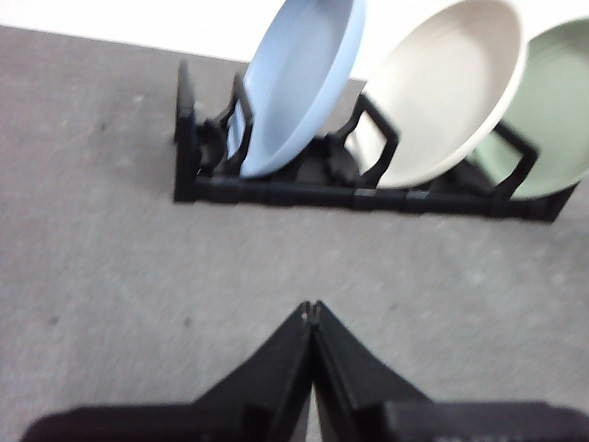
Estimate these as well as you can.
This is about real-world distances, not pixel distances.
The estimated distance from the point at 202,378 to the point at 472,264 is 25.6 cm.
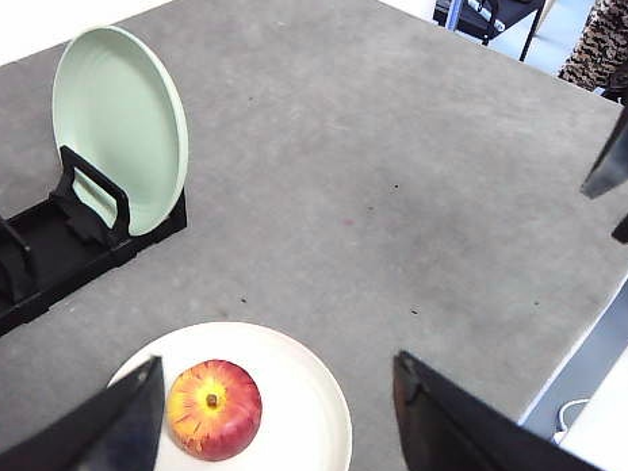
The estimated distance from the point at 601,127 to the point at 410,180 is 29.8 cm.
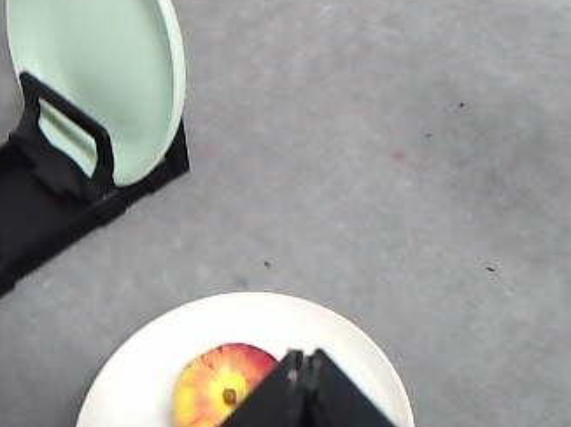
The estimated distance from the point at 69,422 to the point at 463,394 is 25.4 cm.
